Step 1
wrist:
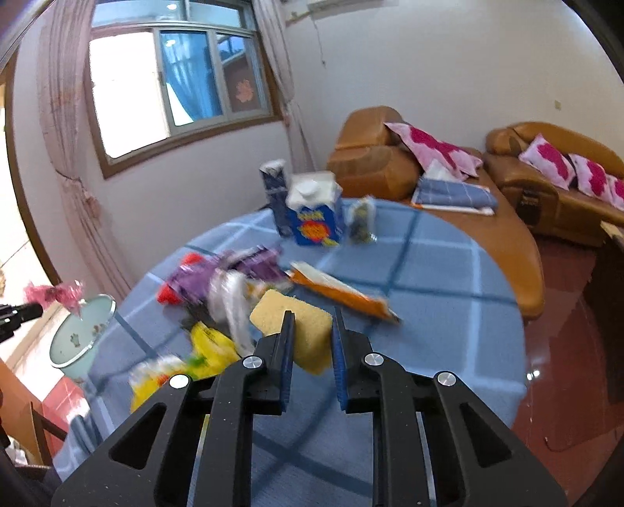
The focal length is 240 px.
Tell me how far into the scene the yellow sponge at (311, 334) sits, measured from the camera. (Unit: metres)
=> Around 0.109 m.
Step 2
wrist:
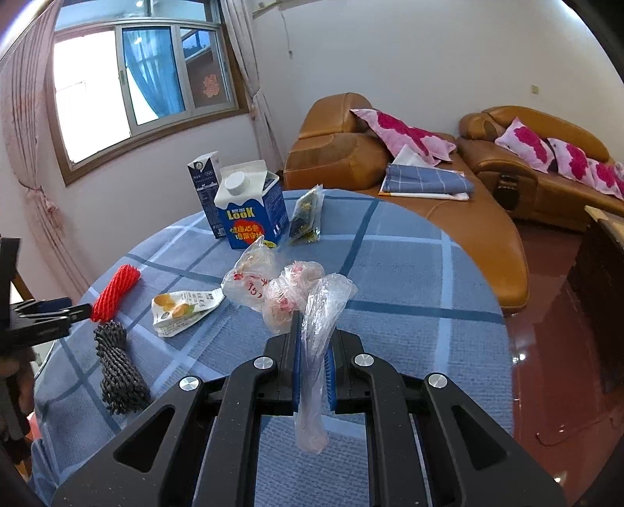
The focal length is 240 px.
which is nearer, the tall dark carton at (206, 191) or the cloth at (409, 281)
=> The cloth.
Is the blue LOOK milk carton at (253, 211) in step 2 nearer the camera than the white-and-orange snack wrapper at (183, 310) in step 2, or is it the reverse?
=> The white-and-orange snack wrapper.
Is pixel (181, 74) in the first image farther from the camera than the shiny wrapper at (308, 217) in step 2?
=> Yes.
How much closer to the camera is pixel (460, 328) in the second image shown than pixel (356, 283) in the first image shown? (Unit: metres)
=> 0.139 m.
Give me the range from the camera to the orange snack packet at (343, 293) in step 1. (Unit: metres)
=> Around 0.240 m.
